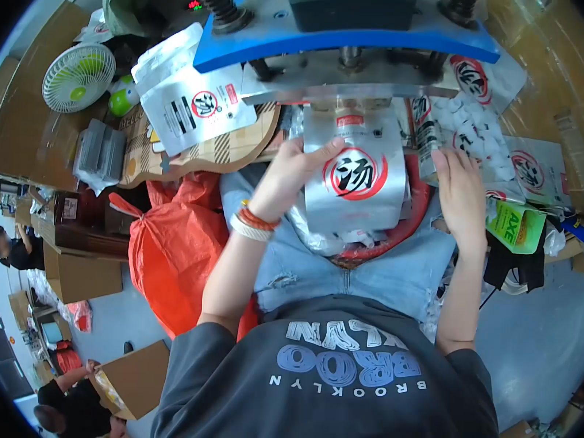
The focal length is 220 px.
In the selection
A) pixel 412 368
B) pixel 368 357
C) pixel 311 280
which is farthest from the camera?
pixel 311 280

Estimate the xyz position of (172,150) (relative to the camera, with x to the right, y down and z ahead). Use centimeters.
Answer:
(-23.6, -13.3, 38.0)

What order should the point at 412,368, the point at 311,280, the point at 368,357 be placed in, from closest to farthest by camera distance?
the point at 412,368
the point at 368,357
the point at 311,280

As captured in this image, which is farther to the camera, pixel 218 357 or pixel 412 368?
pixel 218 357

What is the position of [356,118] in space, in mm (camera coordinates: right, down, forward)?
(84, -133, 266)

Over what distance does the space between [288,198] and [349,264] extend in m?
0.335

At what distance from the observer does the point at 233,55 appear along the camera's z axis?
12.3 cm

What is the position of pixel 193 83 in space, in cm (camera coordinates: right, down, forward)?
(-18.5, -24.5, 32.6)

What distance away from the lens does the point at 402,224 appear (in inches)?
21.02

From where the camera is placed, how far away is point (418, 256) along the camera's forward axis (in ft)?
1.399

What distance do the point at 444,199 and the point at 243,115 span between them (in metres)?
0.339

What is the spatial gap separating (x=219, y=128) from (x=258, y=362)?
0.378 metres

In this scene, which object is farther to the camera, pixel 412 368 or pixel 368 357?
pixel 368 357

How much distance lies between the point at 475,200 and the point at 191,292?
1.695 feet

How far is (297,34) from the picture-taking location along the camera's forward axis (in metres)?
0.110

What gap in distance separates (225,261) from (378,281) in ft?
1.055

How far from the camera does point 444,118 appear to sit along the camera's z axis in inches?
10.52

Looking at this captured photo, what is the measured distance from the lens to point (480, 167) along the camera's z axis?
259 millimetres

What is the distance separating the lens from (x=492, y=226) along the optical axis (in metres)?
0.319

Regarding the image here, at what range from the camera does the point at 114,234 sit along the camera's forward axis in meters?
1.273

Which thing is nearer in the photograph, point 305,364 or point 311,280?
point 305,364

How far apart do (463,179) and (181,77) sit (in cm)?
47.4

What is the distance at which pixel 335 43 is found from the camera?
109mm
